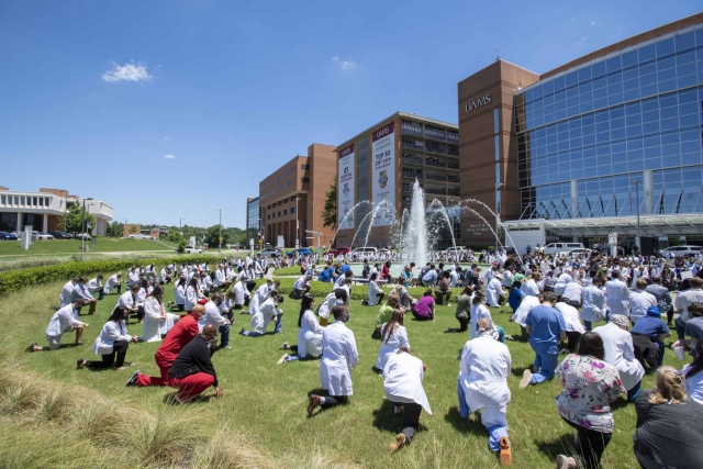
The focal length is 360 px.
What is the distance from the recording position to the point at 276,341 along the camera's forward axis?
32.4 feet

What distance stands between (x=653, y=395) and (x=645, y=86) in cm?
5385

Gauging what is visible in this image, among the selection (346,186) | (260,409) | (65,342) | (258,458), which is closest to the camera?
(258,458)

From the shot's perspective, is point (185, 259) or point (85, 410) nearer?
point (85, 410)

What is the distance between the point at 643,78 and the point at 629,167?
34.2 ft

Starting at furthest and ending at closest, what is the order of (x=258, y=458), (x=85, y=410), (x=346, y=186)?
(x=346, y=186) → (x=85, y=410) → (x=258, y=458)

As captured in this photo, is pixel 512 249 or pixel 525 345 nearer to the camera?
pixel 525 345

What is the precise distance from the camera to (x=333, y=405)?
571 cm

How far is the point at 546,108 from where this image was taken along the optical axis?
52.3 m

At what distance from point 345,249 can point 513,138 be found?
31456mm

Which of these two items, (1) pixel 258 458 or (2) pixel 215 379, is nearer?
(1) pixel 258 458

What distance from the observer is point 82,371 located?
24.3 ft

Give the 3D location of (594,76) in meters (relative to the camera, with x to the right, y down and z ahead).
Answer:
(31.77, -20.66, 46.97)

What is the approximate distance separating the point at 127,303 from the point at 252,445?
9.67 m

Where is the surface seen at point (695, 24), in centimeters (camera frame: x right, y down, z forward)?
(3737, -2277, 3903)

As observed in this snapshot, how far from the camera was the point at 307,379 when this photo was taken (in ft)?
22.6

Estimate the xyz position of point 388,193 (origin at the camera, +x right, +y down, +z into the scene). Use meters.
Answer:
(6.78, -7.49, 66.25)

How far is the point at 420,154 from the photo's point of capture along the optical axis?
6794cm

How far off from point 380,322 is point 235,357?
3.57 m

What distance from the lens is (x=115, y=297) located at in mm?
18906

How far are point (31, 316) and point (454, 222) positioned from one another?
5790 centimetres

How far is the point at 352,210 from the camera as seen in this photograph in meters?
72.4

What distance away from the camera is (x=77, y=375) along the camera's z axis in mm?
7164
